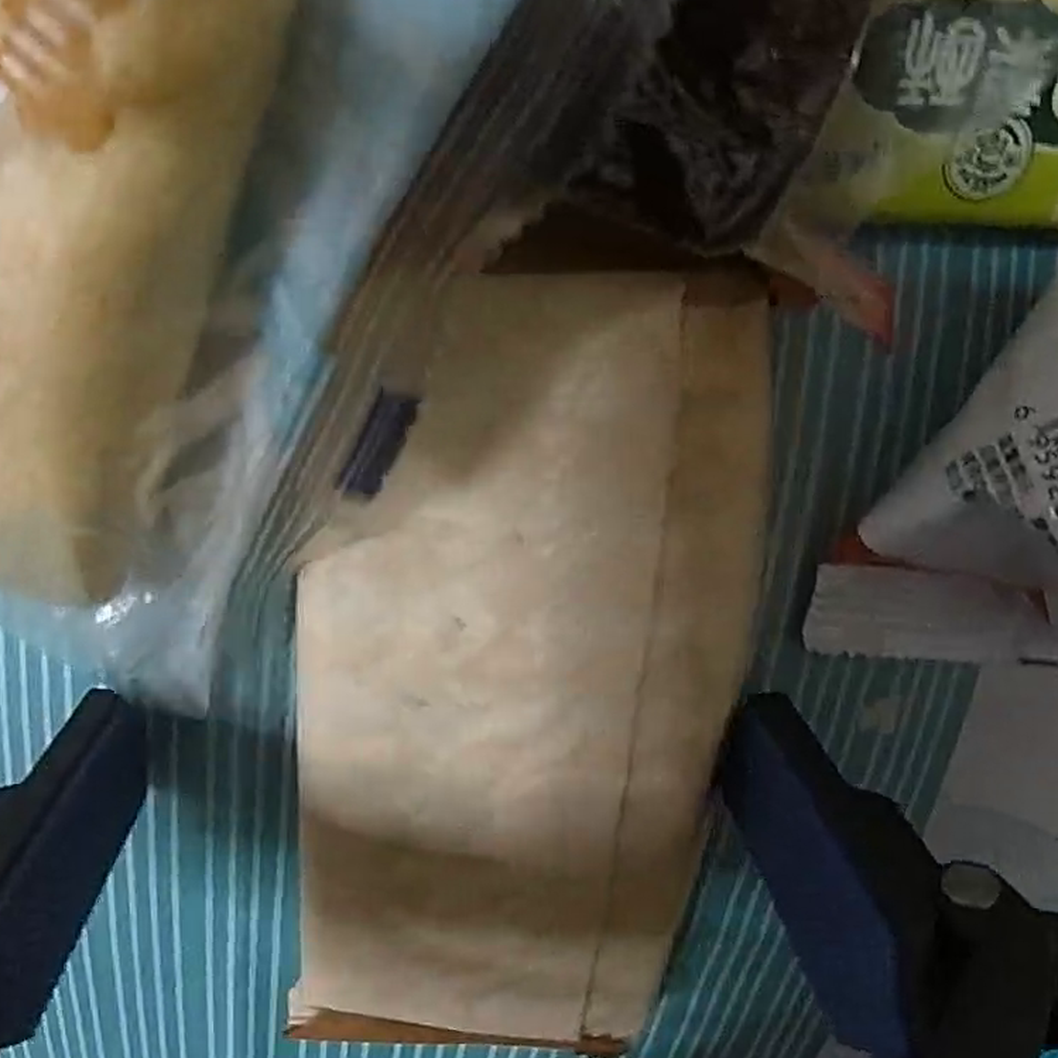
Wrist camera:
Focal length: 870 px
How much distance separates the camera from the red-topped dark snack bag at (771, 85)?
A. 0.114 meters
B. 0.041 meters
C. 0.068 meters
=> C
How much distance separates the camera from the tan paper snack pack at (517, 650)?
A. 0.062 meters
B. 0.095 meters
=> B
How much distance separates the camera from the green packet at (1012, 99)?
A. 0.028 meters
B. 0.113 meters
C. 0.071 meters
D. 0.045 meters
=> C
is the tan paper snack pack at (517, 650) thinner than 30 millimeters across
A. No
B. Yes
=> A
